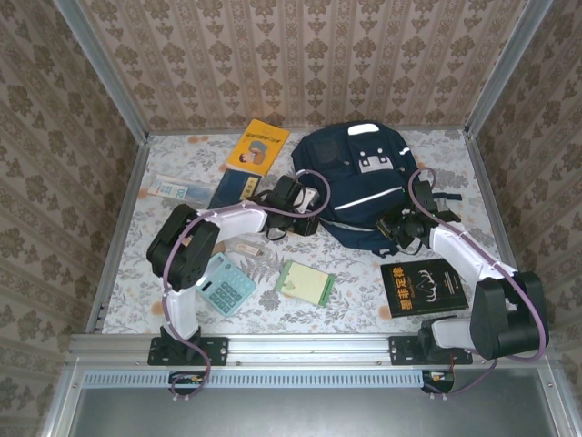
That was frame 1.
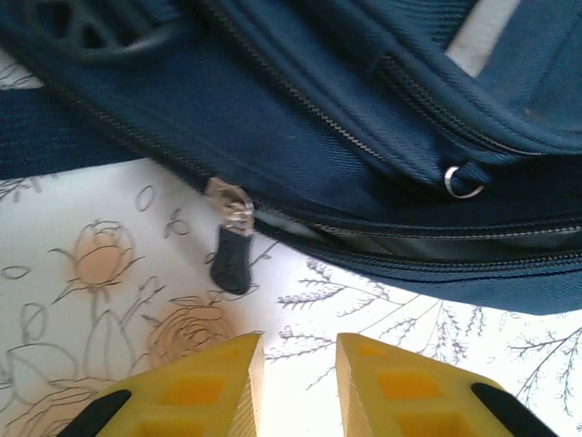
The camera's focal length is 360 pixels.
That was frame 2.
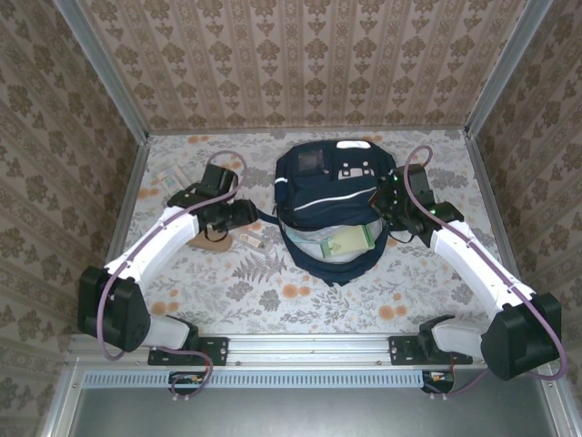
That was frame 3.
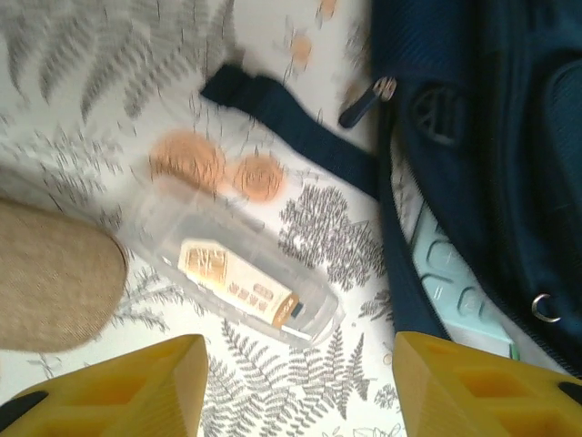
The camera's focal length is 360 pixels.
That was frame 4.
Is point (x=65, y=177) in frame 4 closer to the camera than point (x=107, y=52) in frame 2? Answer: No
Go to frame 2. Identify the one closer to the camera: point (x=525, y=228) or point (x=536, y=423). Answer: Point (x=536, y=423)
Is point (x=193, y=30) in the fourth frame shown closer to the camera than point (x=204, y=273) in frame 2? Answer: No
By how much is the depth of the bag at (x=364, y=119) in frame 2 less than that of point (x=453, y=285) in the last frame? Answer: 4.9 in
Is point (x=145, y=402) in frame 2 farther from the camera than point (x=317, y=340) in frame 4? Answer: No
